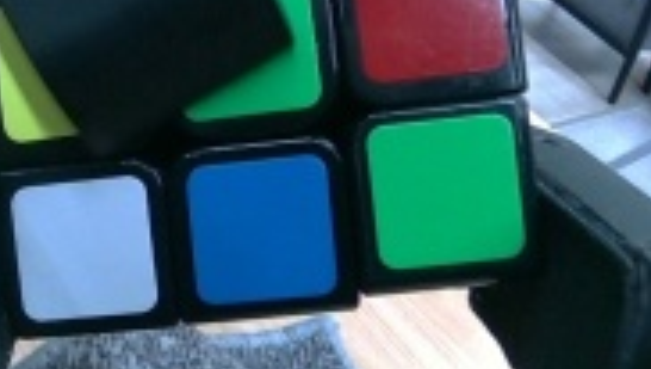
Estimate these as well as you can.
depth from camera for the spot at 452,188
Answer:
about 80 millimetres
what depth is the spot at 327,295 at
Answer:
about 81 millimetres
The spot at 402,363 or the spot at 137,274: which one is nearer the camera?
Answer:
the spot at 137,274
